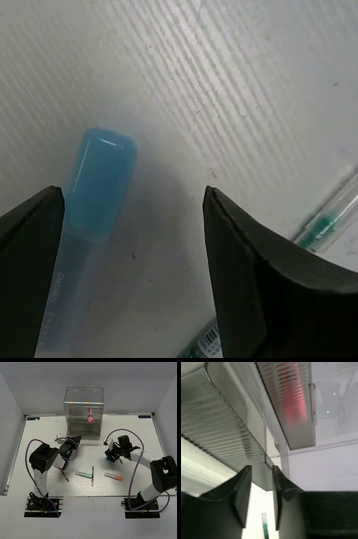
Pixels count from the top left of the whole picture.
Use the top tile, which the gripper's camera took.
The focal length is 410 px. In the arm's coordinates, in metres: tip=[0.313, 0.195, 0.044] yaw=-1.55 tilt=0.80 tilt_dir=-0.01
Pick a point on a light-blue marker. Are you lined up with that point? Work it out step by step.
Light-blue marker: at (88, 209)
Going straight down, the gripper lands at: (133, 182)
Offset right in the image ≈ -0.018 m
Offset up in the image ≈ -0.010 m
Image right, in the arm's axes = (cos(yaw), sin(yaw)) = (cos(-1.55), sin(-1.55)) = (0.021, -1.000)
Image up, in the arm's axes = (-sin(yaw), cos(yaw)) = (1.000, 0.021)
Move = offset right * image right + offset up * image up = -0.018 * (0.021, -1.000) + (-0.010) * (1.000, 0.021) = (-0.010, 0.018) m
Target = tip + move = (0.313, 0.195) + (-0.010, 0.018) = (0.303, 0.213) m
Length of the move = sqrt((-0.010)^2 + 0.018^2) = 0.021 m
Lined up (within 0.02 m)? 0.021 >= 0.02, so no
